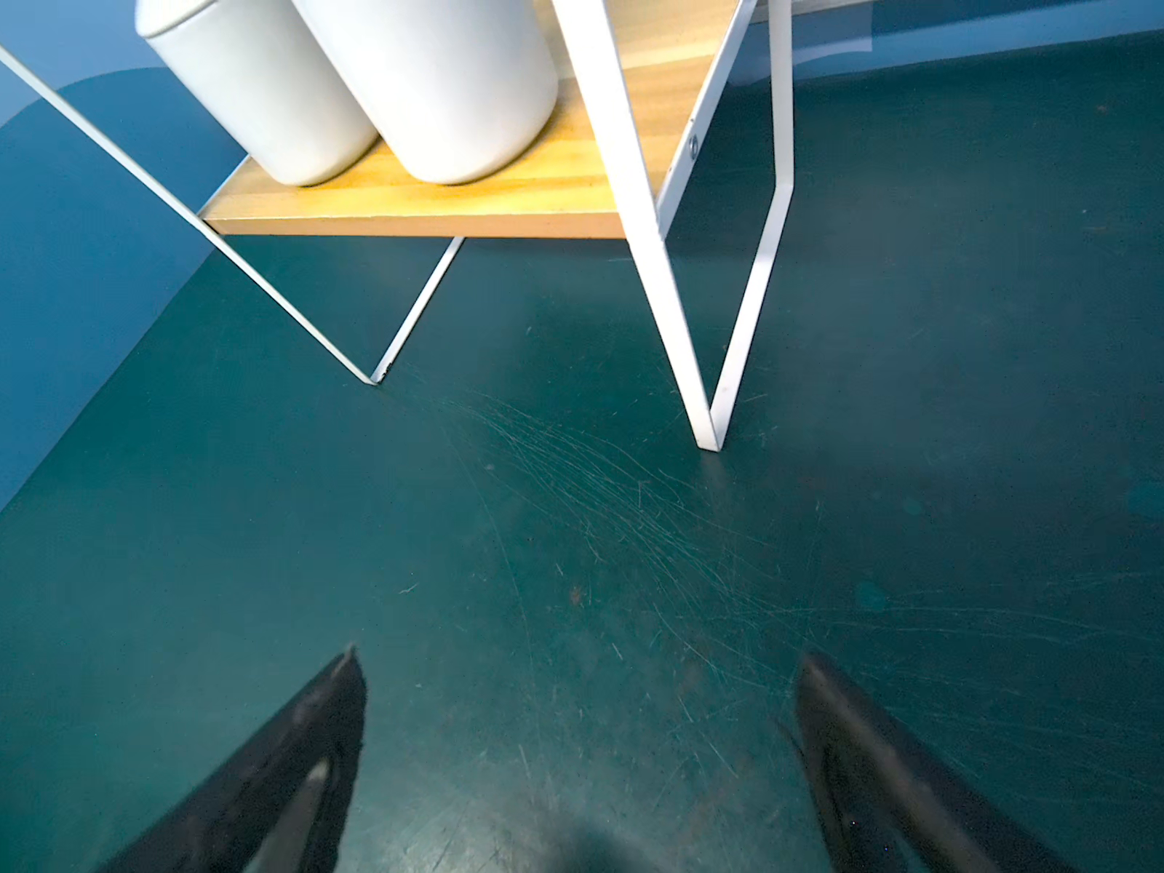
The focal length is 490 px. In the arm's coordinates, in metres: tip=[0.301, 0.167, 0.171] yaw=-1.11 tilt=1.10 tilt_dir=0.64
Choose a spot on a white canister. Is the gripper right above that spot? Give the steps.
White canister: at (243, 52)
Going straight down, the gripper lands at: (691, 742)
Offset right in the picture ≈ -0.130 m
Offset up in the picture ≈ 0.225 m
Picture right, in the arm's axes = (cos(yaw), sin(yaw)) = (cos(-1.11), sin(-1.11)) = (0.445, -0.896)
Picture up, in the arm's axes = (-sin(yaw), cos(yaw)) = (0.896, 0.445)
Move = offset right × picture right + offset up × picture up = -0.130 × (0.445, -0.896) + 0.225 × (0.896, 0.445) = (0.144, 0.217) m
Target = tip + move = (0.301, 0.167) + (0.144, 0.217) = (0.445, 0.384) m
Distance to move = √(0.144² + 0.217²) = 0.260 m
Lined up (within 0.02 m)? 0.260 ≥ 0.02, so no
